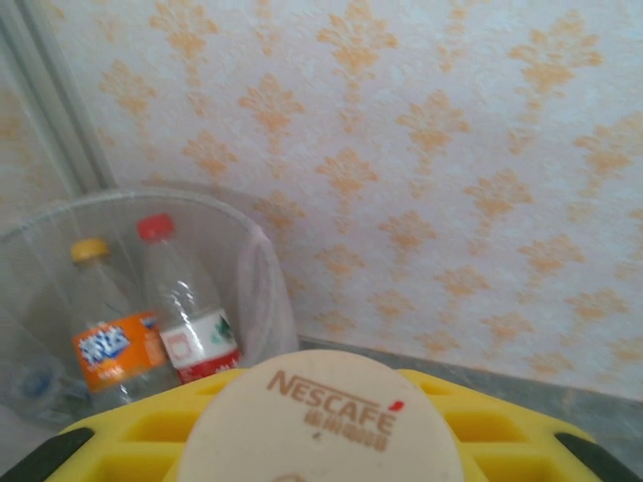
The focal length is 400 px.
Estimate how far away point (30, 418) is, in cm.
32.2
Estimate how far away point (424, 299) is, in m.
0.48
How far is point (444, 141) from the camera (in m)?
0.34
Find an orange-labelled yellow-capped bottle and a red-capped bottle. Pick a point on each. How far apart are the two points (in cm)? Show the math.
Orange-labelled yellow-capped bottle: pixel (105, 337), depth ≈ 33.3 cm
Red-capped bottle: pixel (190, 321), depth ≈ 34.3 cm
Difference across the image ≈ 7.0 cm
Depth difference = 34.3 - 33.3 = 1.0 cm
Distance = sqrt(difference across the image^2 + depth difference^2) = sqrt(7.0^2 + 1.0^2) = 7.1 cm
